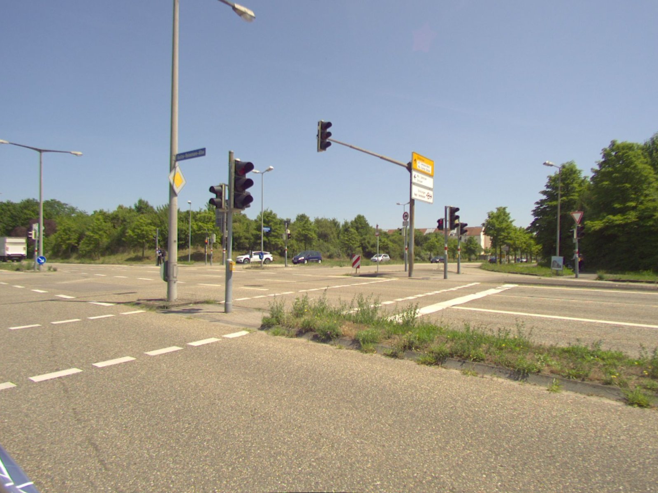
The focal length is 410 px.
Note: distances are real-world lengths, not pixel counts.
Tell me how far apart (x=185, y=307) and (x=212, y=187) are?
11.2ft

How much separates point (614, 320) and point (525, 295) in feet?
15.7

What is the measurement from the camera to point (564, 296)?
13126mm

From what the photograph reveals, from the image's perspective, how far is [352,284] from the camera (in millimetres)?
17509

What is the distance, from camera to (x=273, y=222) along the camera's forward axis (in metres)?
63.0

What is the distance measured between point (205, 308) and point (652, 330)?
9469 mm

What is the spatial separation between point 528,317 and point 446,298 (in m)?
3.71

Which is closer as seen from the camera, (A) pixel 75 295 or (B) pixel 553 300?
(B) pixel 553 300

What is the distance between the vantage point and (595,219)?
31298 millimetres

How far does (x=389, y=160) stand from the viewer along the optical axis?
65.4ft

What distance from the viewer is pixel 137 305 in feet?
34.8

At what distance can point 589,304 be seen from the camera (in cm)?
1096

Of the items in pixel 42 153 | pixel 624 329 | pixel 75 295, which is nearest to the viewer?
pixel 624 329

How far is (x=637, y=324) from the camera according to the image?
8.16m

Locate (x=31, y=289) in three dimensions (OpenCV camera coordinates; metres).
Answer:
(-11.80, 1.67, 15.90)

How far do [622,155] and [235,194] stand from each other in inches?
1288

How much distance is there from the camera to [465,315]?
30.5 ft

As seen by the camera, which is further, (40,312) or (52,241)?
(52,241)

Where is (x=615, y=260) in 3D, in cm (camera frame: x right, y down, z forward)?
(2151, 103, 3149)

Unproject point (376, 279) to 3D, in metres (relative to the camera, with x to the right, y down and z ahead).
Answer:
(2.34, 1.60, 20.68)

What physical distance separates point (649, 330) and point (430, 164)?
16258 mm

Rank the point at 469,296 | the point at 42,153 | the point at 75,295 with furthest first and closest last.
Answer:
the point at 42,153 → the point at 75,295 → the point at 469,296

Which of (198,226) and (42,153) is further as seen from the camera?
(198,226)
